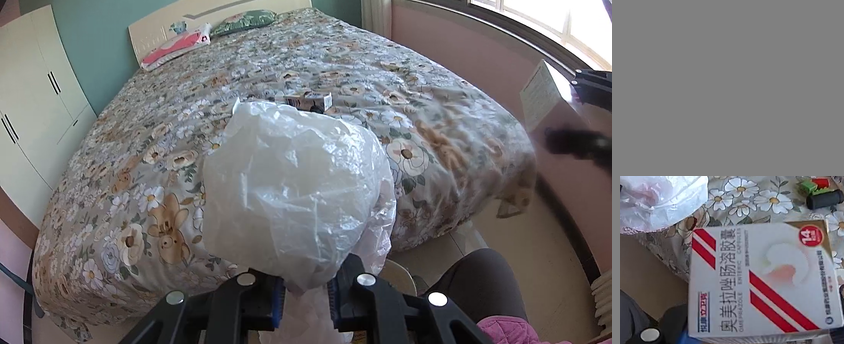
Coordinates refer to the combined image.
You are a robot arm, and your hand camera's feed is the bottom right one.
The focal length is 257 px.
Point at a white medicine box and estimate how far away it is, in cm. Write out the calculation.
Pixel: (764, 279)
Opposite edges: (688, 288), (836, 278)
Size in pixels = sqrt((836 - 688)^2 + (288 - 278)^2) = 148 px
Real size ≈ 5.3 cm
Distance from the camera = focal length * real size / size in pixels = 257 * 5.3 / 148 = 9.2 cm
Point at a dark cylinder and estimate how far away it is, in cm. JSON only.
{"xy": [824, 200], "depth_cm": 54.4}
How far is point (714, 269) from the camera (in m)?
0.091
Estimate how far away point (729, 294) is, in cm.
8.6
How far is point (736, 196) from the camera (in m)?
0.545
